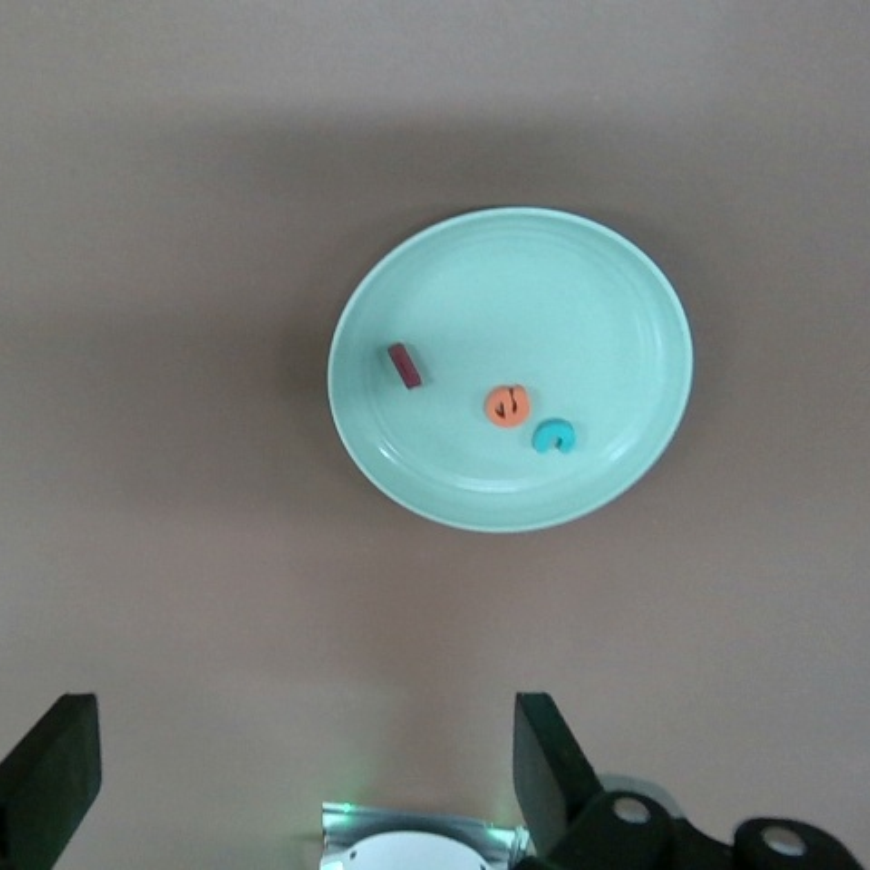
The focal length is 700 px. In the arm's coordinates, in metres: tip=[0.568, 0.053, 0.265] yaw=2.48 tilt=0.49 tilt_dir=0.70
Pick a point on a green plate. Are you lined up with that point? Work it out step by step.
Green plate: at (539, 299)
Where the gripper would land: (383, 303)
Offset right in the picture: about 0.084 m
Offset up in the picture: about 0.002 m
Picture right, in the arm's axes = (cos(yaw), sin(yaw)) = (cos(2.48), sin(2.48)) = (-0.789, 0.614)
Picture up, in the arm's axes = (-sin(yaw), cos(yaw)) = (-0.614, -0.789)
Move = offset right * picture right + offset up * picture up = 0.084 * (-0.789, 0.614) + 0.002 * (-0.614, -0.789) = (-0.068, 0.050) m
New position = tip + move = (0.568, 0.053) + (-0.068, 0.050) = (0.500, 0.103) m
Distance to move = sqrt((-0.068)^2 + 0.050^2) = 0.084 m
Lined up (within 0.02 m)? 0.084 >= 0.02, so no
